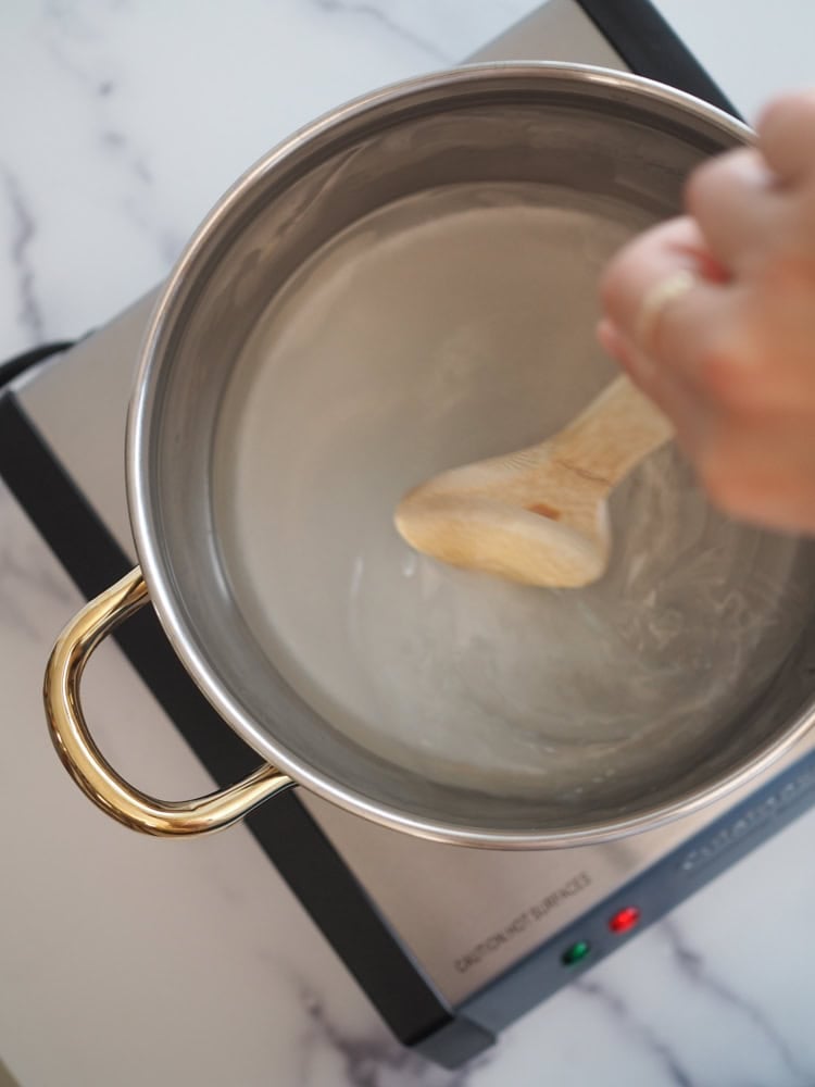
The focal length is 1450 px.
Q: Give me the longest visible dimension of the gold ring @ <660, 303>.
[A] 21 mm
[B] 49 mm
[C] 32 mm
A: A
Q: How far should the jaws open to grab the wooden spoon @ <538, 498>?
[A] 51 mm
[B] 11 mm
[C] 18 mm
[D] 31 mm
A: A
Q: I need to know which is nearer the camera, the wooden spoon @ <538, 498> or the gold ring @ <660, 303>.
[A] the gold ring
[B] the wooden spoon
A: A
